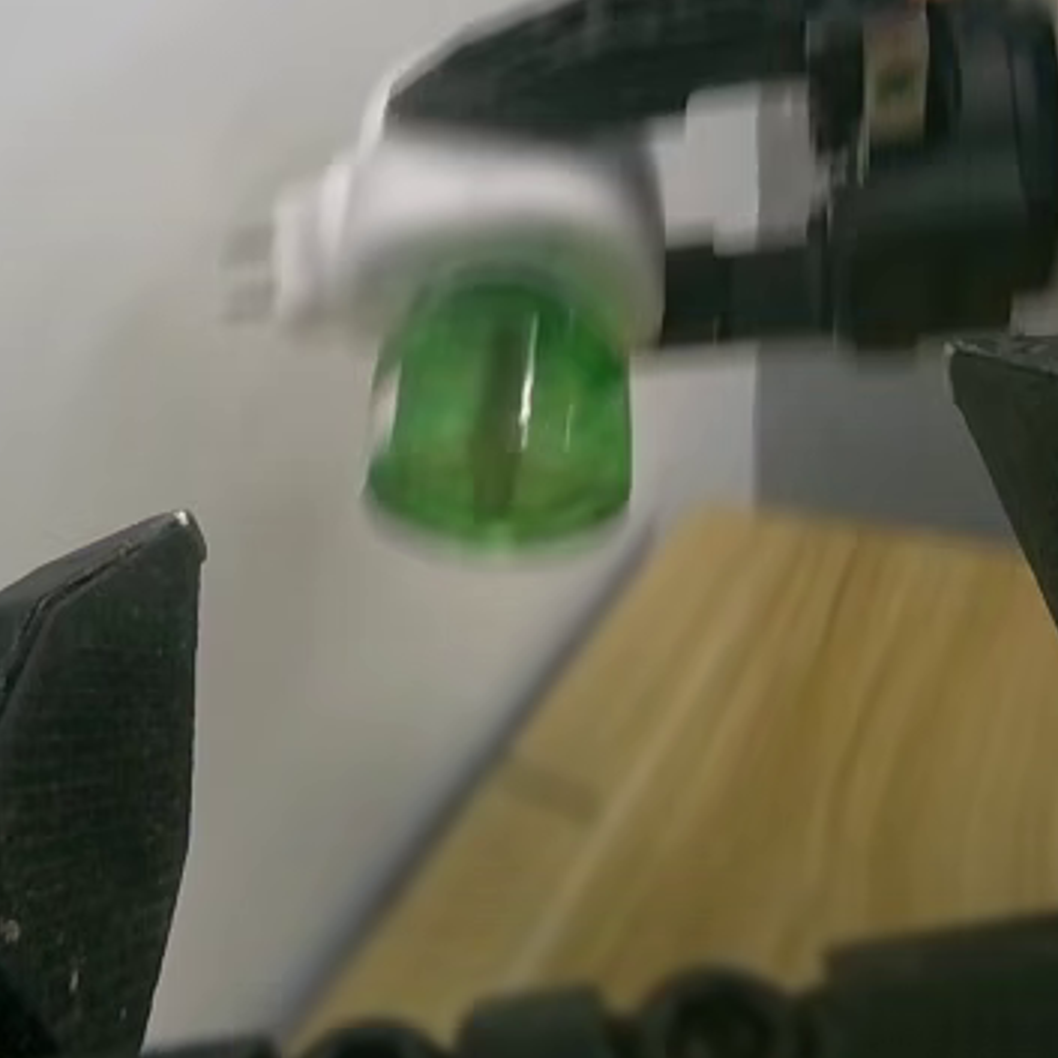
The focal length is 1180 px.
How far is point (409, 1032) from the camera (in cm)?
6.0
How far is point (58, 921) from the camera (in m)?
0.070
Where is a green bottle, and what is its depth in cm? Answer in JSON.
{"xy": [505, 421], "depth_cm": 18.0}
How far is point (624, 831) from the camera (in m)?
0.458
